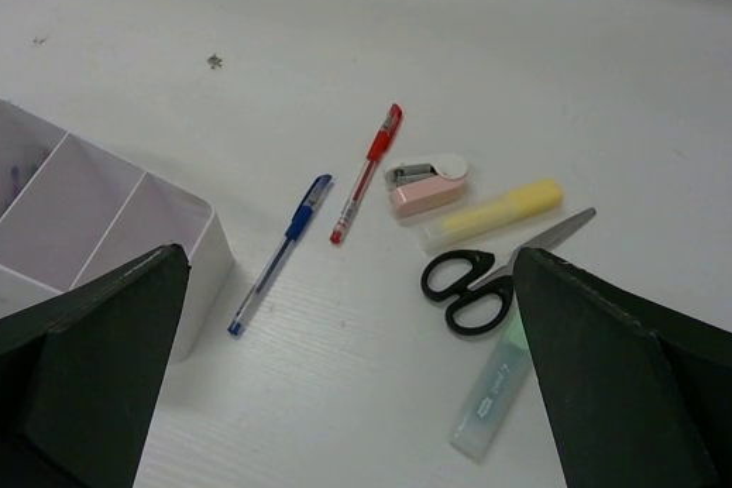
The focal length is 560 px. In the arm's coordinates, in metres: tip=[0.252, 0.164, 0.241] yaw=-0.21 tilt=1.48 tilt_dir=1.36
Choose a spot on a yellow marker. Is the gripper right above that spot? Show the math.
Yellow marker: at (528, 200)
Going straight down, the gripper lands at: (365, 441)
Error right in the picture ≈ 0.128 m
Error up in the picture ≈ 0.167 m
Picture right, in the arm's axes = (cos(yaw), sin(yaw)) = (cos(-0.21), sin(-0.21)) = (0.978, -0.208)
Picture up, in the arm's axes = (-sin(yaw), cos(yaw)) = (0.208, 0.978)
Move = error right × picture right + error up × picture up = 0.128 × (0.978, -0.208) + 0.167 × (0.208, 0.978) = (0.160, 0.137) m
Target = tip + move = (0.252, 0.164) + (0.160, 0.137) = (0.412, 0.301) m
Distance to move = √(0.160² + 0.137²) = 0.211 m
Lined up (within 0.02 m)? 0.211 ≥ 0.02, so no
